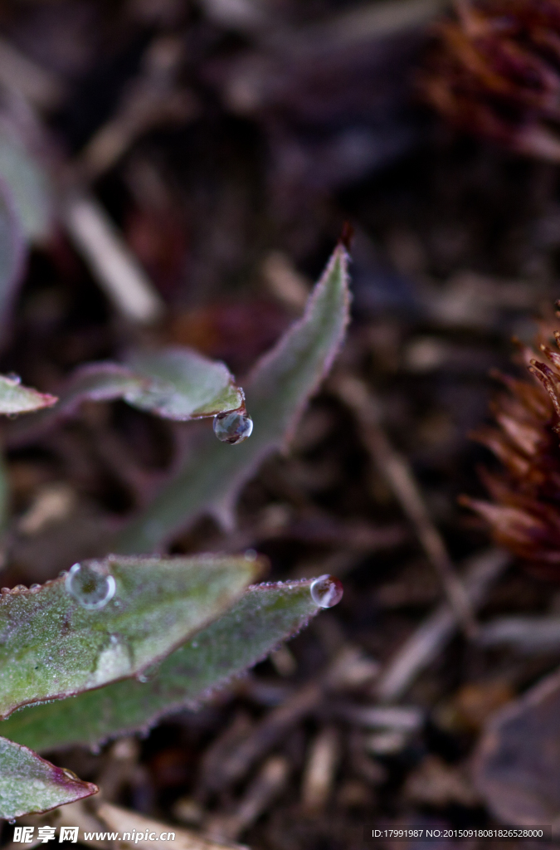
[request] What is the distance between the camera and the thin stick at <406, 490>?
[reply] 2.9 in
